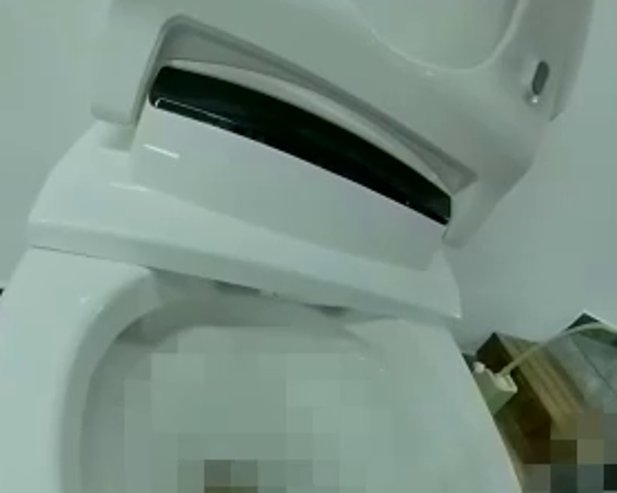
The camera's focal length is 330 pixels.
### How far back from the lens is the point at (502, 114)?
0.294 metres

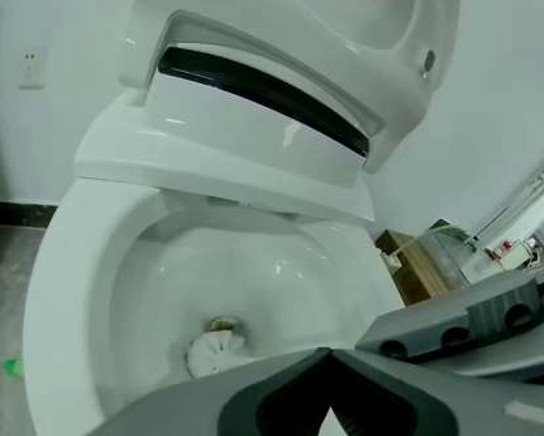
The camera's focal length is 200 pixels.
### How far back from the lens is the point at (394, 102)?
0.231 metres

